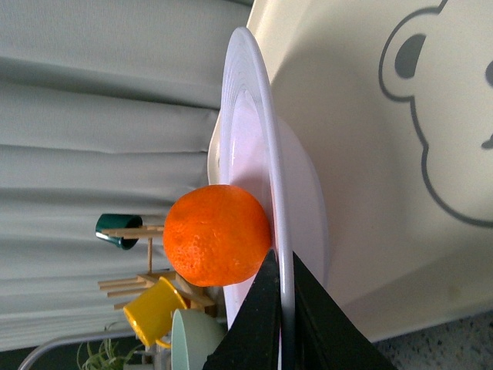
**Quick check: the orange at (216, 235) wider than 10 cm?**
No.

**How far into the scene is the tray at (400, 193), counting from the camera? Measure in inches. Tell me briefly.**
The estimated depth of the tray at (400, 193) from the camera is 4.6 in.

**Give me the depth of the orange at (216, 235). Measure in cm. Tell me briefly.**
The estimated depth of the orange at (216, 235) from the camera is 14.5 cm.

